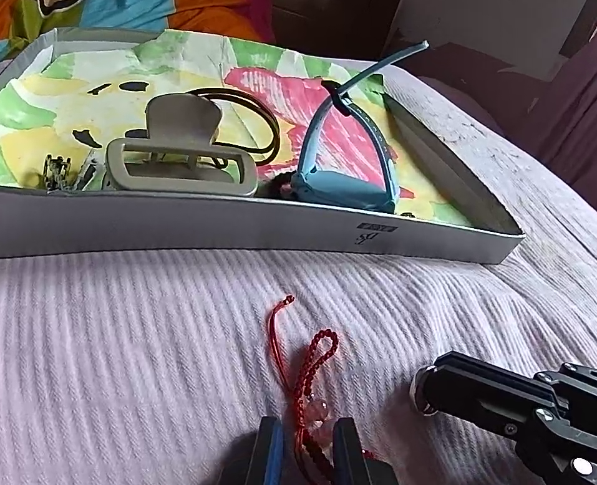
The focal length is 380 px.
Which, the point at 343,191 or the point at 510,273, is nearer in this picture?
the point at 343,191

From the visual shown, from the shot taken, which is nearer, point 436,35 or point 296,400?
point 296,400

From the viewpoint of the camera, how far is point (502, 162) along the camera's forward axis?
426mm

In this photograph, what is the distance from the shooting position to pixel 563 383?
126mm

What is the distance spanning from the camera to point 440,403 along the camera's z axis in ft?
0.414

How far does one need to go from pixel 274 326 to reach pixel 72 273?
7.7 centimetres

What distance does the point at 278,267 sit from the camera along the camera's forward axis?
0.163 m

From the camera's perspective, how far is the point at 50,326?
0.099 meters

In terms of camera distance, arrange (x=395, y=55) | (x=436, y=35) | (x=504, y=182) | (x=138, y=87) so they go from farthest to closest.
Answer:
(x=436, y=35)
(x=504, y=182)
(x=138, y=87)
(x=395, y=55)

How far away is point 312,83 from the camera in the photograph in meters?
0.364

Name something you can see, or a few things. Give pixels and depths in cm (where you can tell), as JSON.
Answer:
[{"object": "lilac ribbed bedspread", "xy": [1, 373], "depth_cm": 7.9}, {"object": "red cord bracelet", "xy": [313, 391]}, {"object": "grey tray", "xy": [213, 223], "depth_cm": 14.5}, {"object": "light blue watch", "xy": [344, 173]}]

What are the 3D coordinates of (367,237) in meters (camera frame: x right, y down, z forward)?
(0.033, -0.003, 0.184)

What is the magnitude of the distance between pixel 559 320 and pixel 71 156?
12.40 inches

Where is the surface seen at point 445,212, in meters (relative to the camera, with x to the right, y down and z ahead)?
(0.119, -0.028, 0.298)

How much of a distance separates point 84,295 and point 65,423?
0.047 meters

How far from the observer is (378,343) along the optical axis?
0.147 m

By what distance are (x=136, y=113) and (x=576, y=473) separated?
0.929 ft

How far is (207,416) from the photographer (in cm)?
9.8
